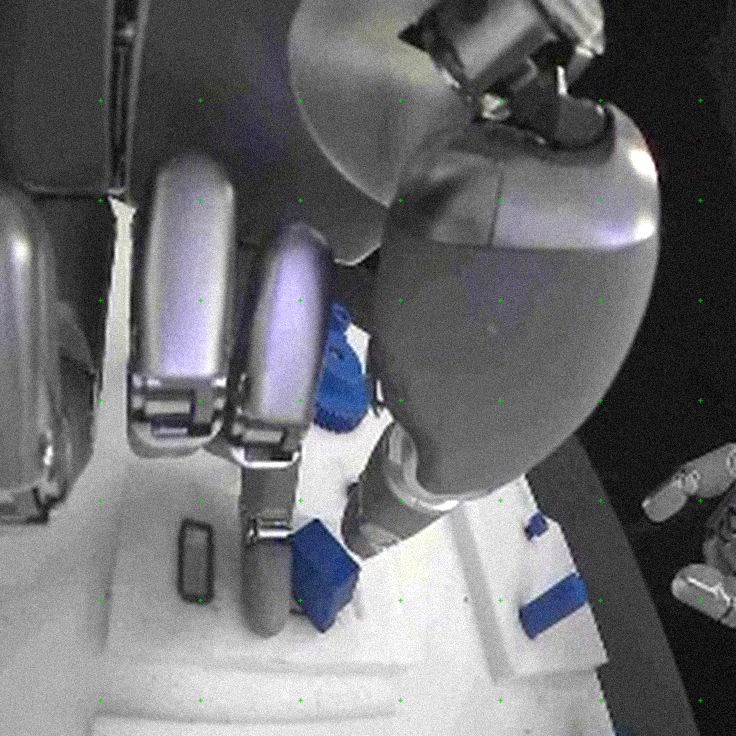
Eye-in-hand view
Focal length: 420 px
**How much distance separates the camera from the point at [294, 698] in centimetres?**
11.3 centimetres

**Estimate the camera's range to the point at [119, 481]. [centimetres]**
12.1 centimetres

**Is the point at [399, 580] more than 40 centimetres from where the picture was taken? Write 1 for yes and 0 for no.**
0

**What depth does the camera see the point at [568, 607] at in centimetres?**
18.4 centimetres

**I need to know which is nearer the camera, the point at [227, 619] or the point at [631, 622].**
The point at [227, 619]

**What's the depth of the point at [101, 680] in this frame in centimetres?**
8.0 centimetres

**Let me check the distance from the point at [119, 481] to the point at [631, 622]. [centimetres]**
51.6 centimetres

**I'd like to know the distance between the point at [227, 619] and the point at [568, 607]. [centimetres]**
17.3 centimetres

